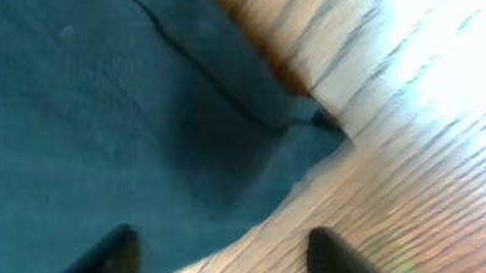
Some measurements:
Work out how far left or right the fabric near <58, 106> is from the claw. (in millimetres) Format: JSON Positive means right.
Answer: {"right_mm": -51}
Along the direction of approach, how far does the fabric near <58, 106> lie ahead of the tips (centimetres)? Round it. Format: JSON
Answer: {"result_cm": 4}
